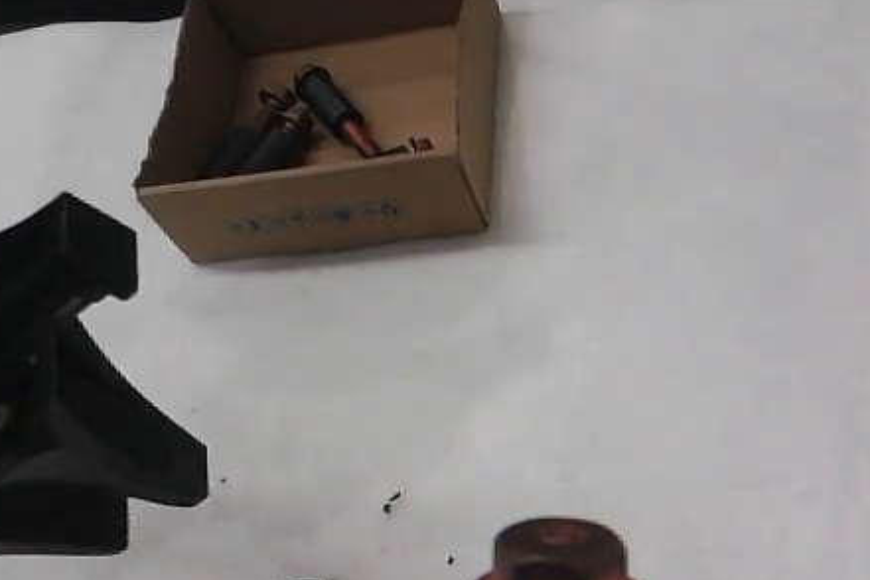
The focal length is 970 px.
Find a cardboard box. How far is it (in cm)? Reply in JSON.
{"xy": [413, 54], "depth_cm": 49.7}
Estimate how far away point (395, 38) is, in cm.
50.5
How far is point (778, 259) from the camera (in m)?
0.405
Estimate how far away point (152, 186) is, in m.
0.427
